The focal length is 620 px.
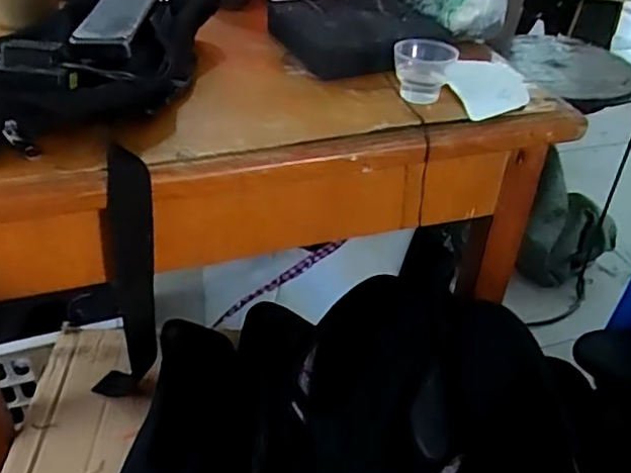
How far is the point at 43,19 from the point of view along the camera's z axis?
25.94 inches

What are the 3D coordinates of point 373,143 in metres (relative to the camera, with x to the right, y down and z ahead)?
(0.049, -0.078, 0.515)

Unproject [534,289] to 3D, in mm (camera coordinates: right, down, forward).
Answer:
(434, 105, 1220)

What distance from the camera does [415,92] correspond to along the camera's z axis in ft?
1.851

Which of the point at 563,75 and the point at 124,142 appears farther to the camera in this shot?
the point at 563,75

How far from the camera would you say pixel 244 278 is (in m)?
1.130

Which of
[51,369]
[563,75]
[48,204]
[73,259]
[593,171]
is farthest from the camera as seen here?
[593,171]

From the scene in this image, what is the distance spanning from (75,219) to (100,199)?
0.026 meters

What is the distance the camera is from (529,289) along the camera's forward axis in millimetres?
1221

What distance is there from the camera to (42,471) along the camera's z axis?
567 mm

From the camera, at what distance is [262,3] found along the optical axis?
714 millimetres

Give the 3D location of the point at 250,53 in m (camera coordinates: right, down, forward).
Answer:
(-0.068, -0.191, 0.640)

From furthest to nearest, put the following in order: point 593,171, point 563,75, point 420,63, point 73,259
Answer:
point 593,171, point 563,75, point 420,63, point 73,259

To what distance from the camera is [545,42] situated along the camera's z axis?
1.092m

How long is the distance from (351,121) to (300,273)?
1.809 ft

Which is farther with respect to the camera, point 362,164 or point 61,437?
point 61,437

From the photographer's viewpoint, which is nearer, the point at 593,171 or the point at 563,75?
the point at 563,75

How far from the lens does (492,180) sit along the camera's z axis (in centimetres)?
58.6

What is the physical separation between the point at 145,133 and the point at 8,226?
12.3cm

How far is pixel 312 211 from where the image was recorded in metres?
0.540

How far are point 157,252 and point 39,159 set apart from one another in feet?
0.384

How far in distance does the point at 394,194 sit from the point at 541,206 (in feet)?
2.489

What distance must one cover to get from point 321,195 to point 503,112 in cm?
18.2
